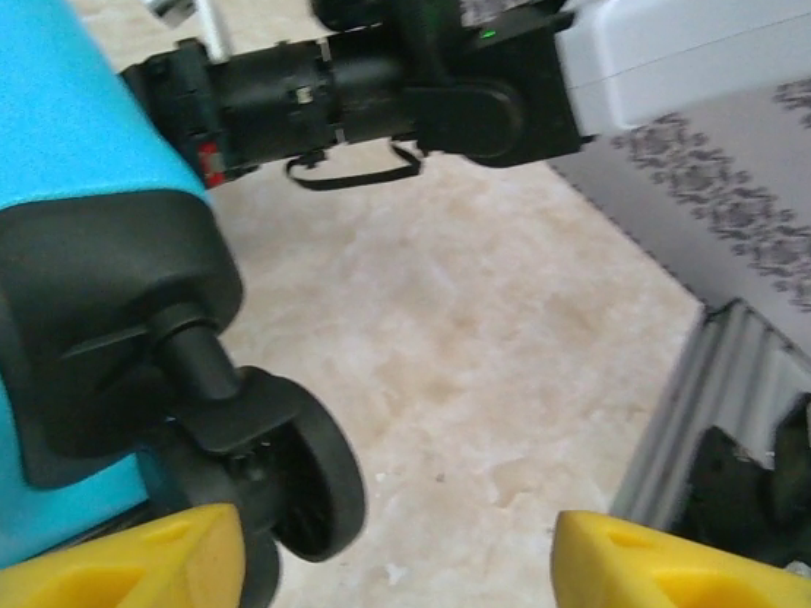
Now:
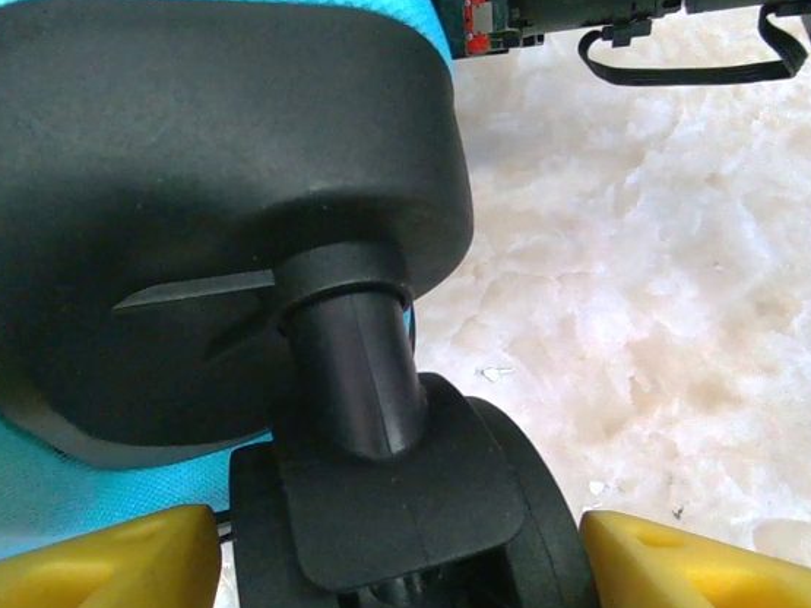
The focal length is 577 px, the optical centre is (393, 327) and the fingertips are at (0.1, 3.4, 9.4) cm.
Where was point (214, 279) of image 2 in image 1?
[114, 333]
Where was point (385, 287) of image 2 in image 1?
[205, 322]
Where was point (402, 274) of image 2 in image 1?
[213, 313]
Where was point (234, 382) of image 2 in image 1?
[120, 407]
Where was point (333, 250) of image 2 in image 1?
[176, 307]
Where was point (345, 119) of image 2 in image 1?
[171, 241]
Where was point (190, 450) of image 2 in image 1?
[98, 463]
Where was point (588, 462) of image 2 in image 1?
[371, 461]
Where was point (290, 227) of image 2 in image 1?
[152, 298]
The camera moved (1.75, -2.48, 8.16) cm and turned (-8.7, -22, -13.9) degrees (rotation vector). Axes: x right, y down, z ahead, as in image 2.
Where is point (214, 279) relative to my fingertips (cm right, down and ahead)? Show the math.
Same point in image 1: (114, 333)
Lens distortion: small
Without the rotation = (114, 333) rotated by (8.7, 22, 13.9) degrees = (367, 212)
Parallax in x = 367 − 214 = 153 px
Pixels from centre = 367 − 393 = -26 px
Depth = (focal length × move right − pixels from centre × move ahead) ÷ parallax = (577 × 1.75 − (-26) × 8.16) ÷ 153 = (1009.75 − (-212.16)) ÷ 153 = 1221.91 ÷ 153 = 8.0 cm
Right of the camera = (x − centre x) × depth ÷ focal length = (214 − 393) × 8.0 ÷ 577 = -2.5 cm
Down from the camera = (y − centre y) × depth ÷ focal length = (279 − 327) × 8.0 ÷ 577 = -0.7 cm
From the fingertips = (right, down, depth) − fingertips = (-2.5, -0.7, 8.0) − (0.1, 3.4, 9.4) = (-2.6, -4.1, -1.4) cm
Would the fingertips close on that exact spot? no
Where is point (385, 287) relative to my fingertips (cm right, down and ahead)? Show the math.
Same point in image 1: (205, 322)
Lens distortion: small
Without the rotation = (205, 322) rotated by (8.7, 22, 13.9) degrees = (447, 218)
Parallax in y = 218 − 287 = -69 px
Pixels from centre = 218 − 327 = -109 px
Depth = (focal length × move down − pixels from centre × move ahead) ÷ parallax = (577 × (-2.48) − (-109) × 8.16) ÷ (-69) = (-1430.96 − (-889.44)) ÷ (-69) = -541.52 ÷ (-69) = 7.8 cm
Right of the camera = (x − centre x) × depth ÷ focal length = (385 − 393) × 7.8 ÷ 577 = -0.1 cm
Down from the camera = (y − centre y) × depth ÷ focal length = (287 − 327) × 7.8 ÷ 577 = -0.5 cm
From the fingertips = (right, down, depth) − fingertips = (-0.1, -0.5, 7.8) − (0.1, 3.4, 9.4) = (-0.2, -3.9, -1.6) cm
Would the fingertips close on that exact spot? no
